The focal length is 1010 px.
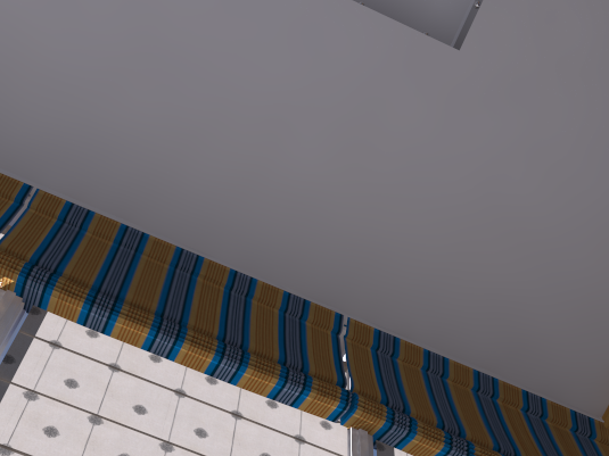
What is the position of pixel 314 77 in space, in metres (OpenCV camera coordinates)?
(0.04, -0.67, 4.60)

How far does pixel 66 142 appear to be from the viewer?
457 centimetres

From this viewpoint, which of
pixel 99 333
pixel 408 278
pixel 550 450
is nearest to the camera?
pixel 99 333

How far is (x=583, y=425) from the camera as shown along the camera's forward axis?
4883 mm

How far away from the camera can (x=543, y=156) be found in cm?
475

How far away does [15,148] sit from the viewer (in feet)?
15.0

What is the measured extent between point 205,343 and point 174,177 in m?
1.02

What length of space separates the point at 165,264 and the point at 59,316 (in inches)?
29.1

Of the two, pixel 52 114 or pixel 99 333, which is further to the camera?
pixel 52 114

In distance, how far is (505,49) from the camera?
4.64 metres

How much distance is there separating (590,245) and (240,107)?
1781mm

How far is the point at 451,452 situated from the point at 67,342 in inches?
62.6

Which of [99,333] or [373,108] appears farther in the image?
[373,108]

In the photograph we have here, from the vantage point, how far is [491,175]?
475cm

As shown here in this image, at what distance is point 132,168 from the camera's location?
461cm

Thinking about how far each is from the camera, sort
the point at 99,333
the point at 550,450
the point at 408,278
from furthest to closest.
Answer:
the point at 408,278 > the point at 550,450 > the point at 99,333

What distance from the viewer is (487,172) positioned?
4.74 meters

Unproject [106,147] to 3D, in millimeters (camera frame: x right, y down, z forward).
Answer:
(-894, -363, 4588)

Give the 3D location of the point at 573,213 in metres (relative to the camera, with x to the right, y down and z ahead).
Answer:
(1.27, -0.07, 4.81)

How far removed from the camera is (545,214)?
4801 mm

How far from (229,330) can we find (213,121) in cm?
101

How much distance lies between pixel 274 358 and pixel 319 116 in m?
1.18
